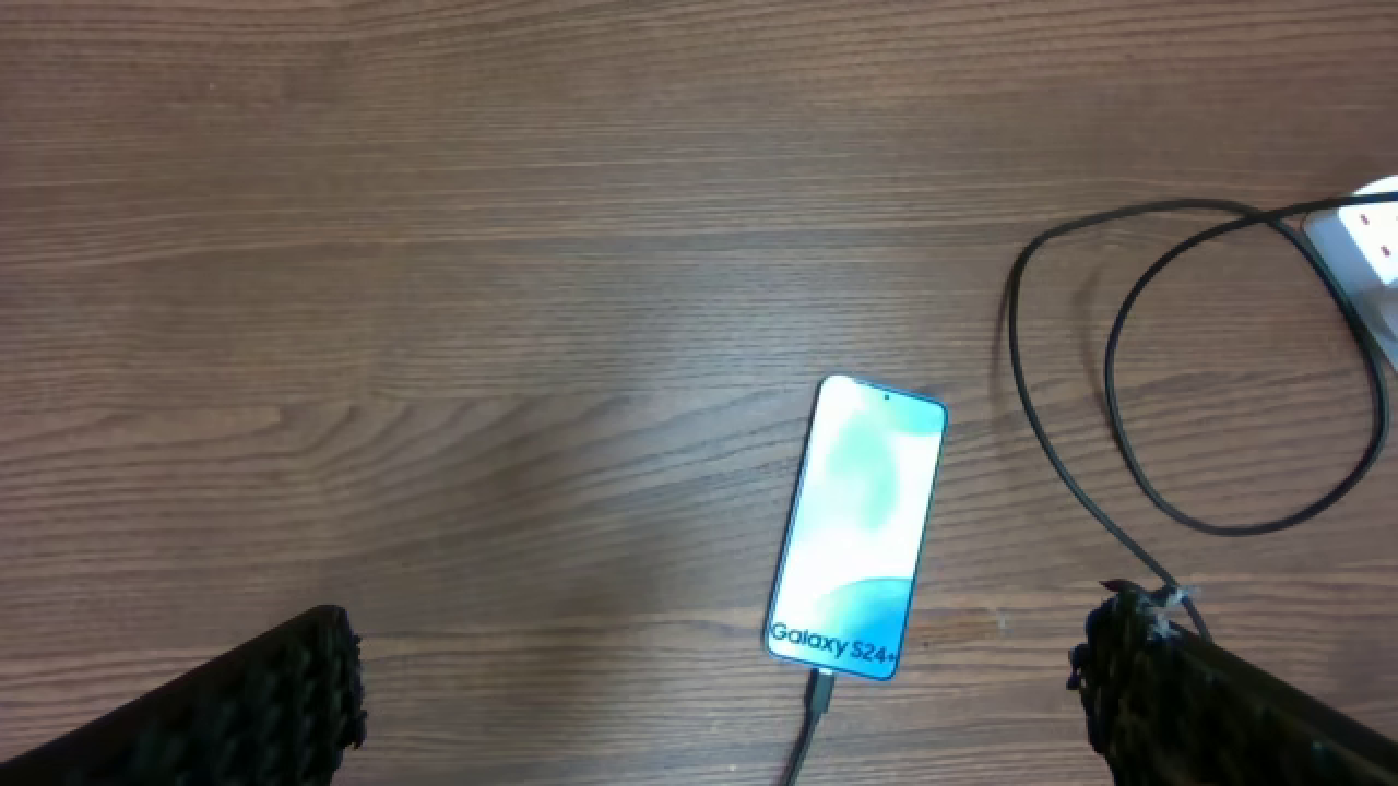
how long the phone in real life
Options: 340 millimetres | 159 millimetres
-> 159 millimetres
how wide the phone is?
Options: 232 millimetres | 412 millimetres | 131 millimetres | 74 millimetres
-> 74 millimetres
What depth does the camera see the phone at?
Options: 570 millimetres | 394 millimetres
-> 394 millimetres
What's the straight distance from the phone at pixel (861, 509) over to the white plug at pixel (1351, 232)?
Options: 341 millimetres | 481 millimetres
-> 341 millimetres
